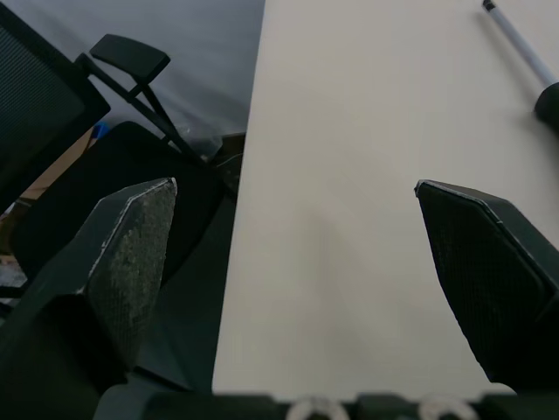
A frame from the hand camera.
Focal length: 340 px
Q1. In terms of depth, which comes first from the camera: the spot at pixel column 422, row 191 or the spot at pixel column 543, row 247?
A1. the spot at pixel column 543, row 247

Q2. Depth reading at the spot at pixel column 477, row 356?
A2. approximately 0.072 m

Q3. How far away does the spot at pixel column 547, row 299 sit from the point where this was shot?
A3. approximately 0.057 m

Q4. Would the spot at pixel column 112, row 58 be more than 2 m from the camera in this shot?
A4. no

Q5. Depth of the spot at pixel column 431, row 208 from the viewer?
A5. approximately 0.092 m

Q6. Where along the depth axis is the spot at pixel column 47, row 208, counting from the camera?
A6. approximately 0.830 m

